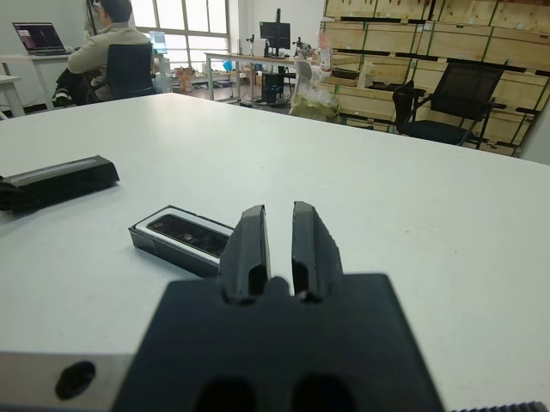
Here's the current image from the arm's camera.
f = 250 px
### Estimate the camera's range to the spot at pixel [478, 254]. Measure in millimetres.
About 256 mm.

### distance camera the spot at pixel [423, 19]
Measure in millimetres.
About 2175 mm.

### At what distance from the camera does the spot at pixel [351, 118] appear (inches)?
About 105.0 in.

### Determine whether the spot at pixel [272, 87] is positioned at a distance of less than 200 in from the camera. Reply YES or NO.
YES.

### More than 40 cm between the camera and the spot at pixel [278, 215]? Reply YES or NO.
NO.

